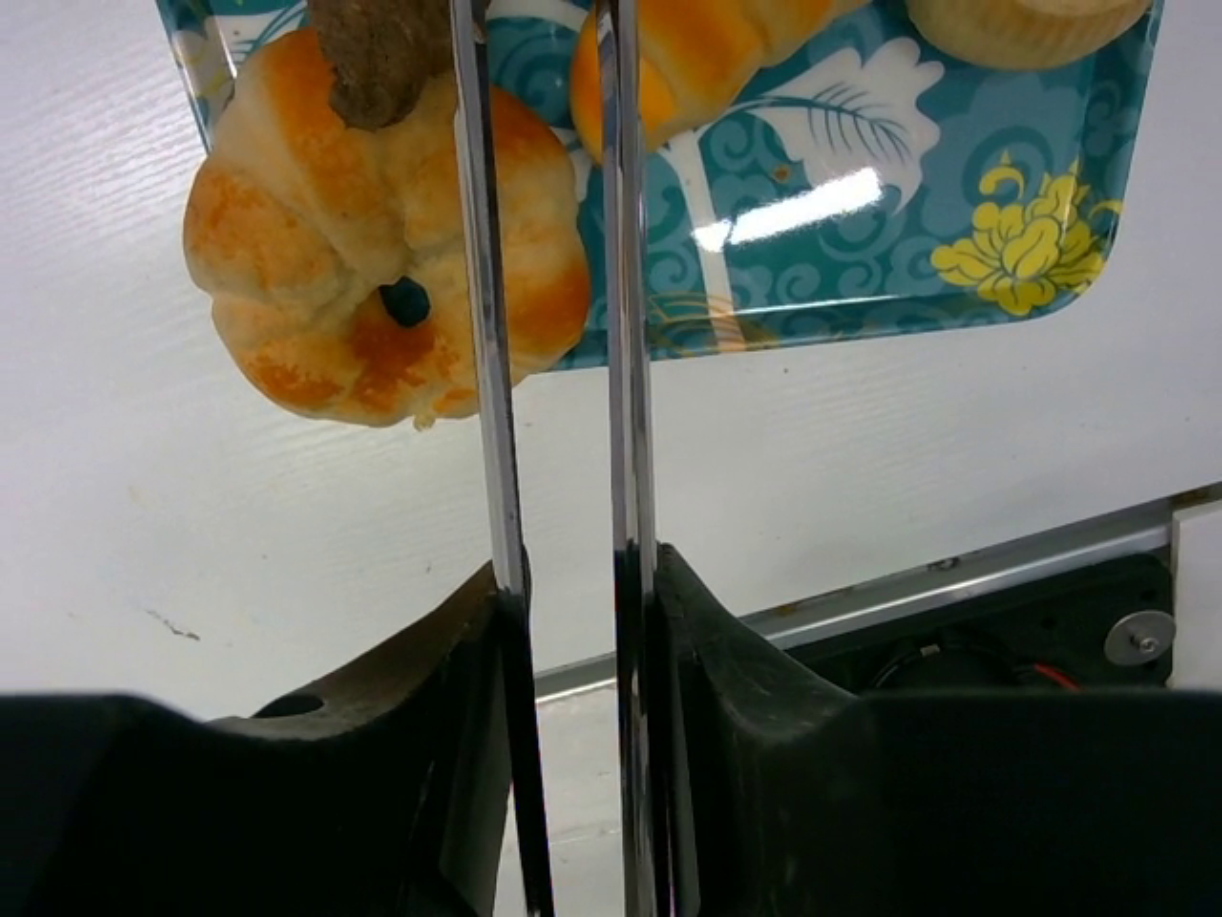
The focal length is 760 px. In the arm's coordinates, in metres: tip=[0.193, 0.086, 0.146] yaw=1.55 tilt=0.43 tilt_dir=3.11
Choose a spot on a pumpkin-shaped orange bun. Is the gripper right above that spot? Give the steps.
Pumpkin-shaped orange bun: pixel (363, 249)
Going straight down, the gripper lands at: (599, 367)
Gap right in the picture ≈ -0.056 m
Gap up in the picture ≈ 0.051 m
Picture right, in the arm's axes = (cos(yaw), sin(yaw)) = (cos(1.55), sin(1.55)) = (0.021, 1.000)
Picture up, in the arm's axes = (-sin(yaw), cos(yaw)) = (-1.000, 0.021)
Move = gap right × picture right + gap up × picture up = -0.056 × (0.021, 1.000) + 0.051 × (-1.000, 0.021) = (-0.052, -0.055) m
Target = tip + move = (0.193, 0.086) + (-0.052, -0.055) = (0.141, 0.031) m
Distance to move = √((-0.052)² + (-0.055)²) = 0.076 m
Lined up (within 0.02 m)? 0.076 ≥ 0.02, so no
